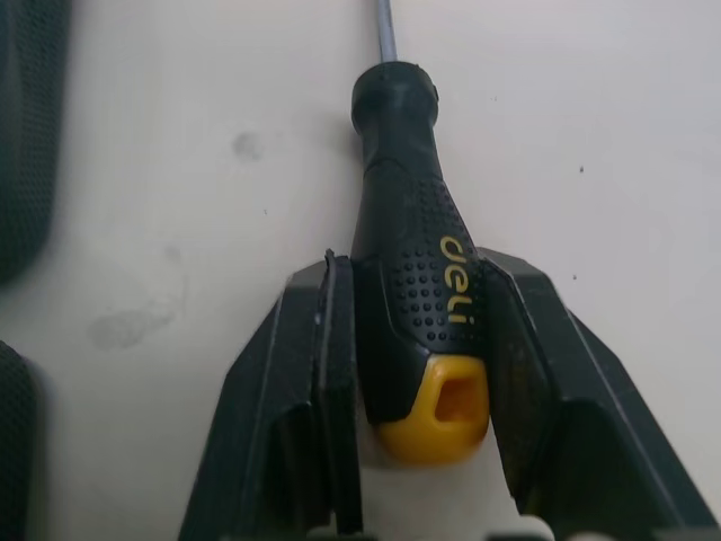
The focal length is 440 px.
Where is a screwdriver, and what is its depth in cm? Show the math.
Pixel: (414, 258)
Edge pixels: (355, 235), (465, 229)
Apparent size = √((465 − 355)² + (235 − 229)²) = 110 px
Real size ≈ 2.2 cm
Depth = focal length × real size / apparent size = 440 × 2.2 / 110 = 8.8 cm
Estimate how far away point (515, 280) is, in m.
0.07
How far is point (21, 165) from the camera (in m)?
0.10
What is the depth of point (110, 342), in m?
0.10
